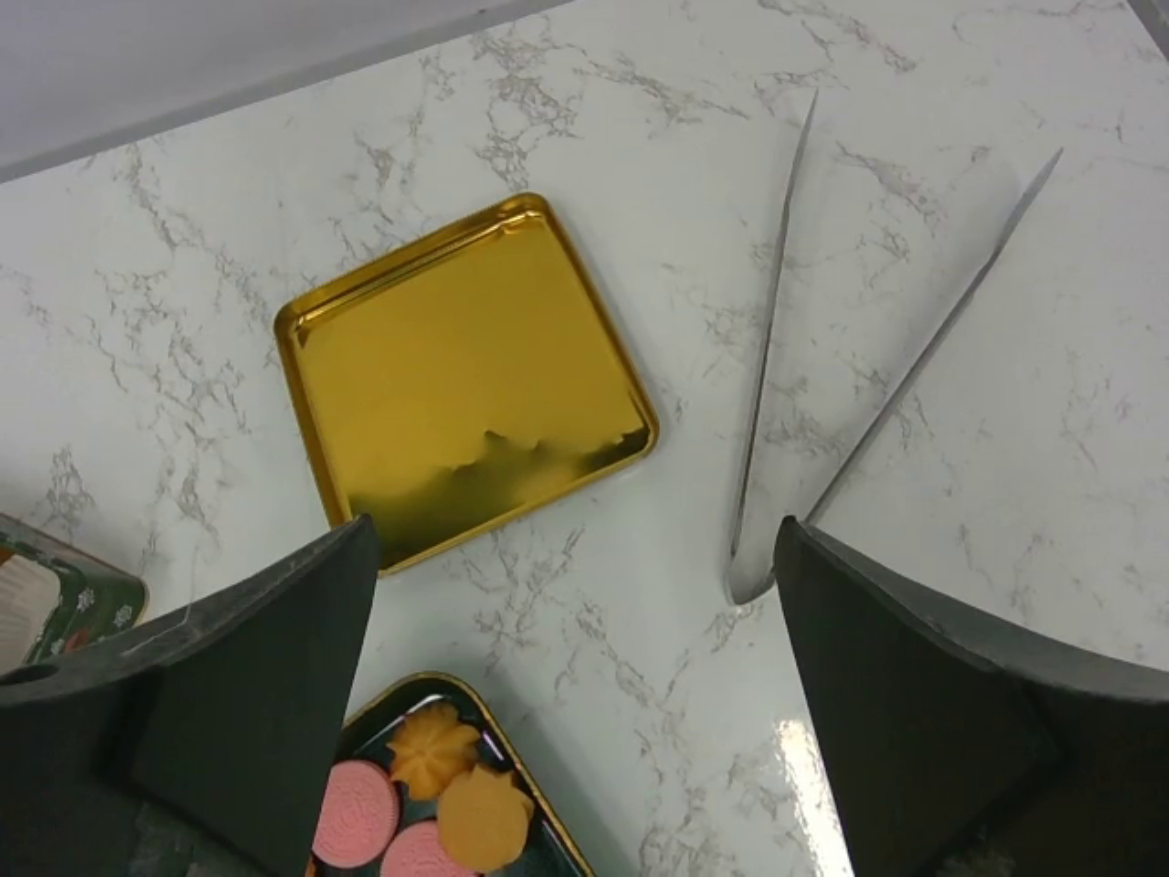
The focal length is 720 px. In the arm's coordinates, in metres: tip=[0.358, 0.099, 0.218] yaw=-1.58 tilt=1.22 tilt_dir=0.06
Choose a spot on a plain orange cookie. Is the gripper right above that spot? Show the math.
Plain orange cookie: at (484, 813)
Going straight down, the gripper lands at: (650, 628)
Error right in the image: about -0.072 m
Error up in the image: about -0.079 m
Image right, in the arm's axes = (cos(yaw), sin(yaw)) = (cos(-1.58), sin(-1.58)) = (-0.009, -1.000)
Image up, in the arm's axes = (-sin(yaw), cos(yaw)) = (1.000, -0.009)
Move = error right * image right + error up * image up = -0.072 * (-0.009, -1.000) + (-0.079) * (1.000, -0.009) = (-0.078, 0.073) m
New position = tip + move = (0.358, 0.099) + (-0.078, 0.073) = (0.280, 0.172) m
Distance to move = sqrt((-0.078)^2 + 0.073^2) = 0.107 m
Lined up (within 0.02 m)? 0.107 >= 0.02, so no
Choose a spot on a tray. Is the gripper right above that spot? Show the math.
Tray: at (464, 384)
Going straight down, the gripper lands at: (650, 628)
Error right in the image: about -0.096 m
Error up in the image: about 0.131 m
Image right, in the arm's axes = (cos(yaw), sin(yaw)) = (cos(-1.58), sin(-1.58)) = (-0.009, -1.000)
Image up, in the arm's axes = (-sin(yaw), cos(yaw)) = (1.000, -0.009)
Move = error right * image right + error up * image up = -0.096 * (-0.009, -1.000) + 0.131 * (1.000, -0.009) = (0.132, 0.095) m
New position = tip + move = (0.358, 0.099) + (0.132, 0.095) = (0.490, 0.194) m
Distance to move = sqrt(0.132^2 + 0.095^2) = 0.163 m
Lined up (within 0.02 m)? 0.163 >= 0.02, so no
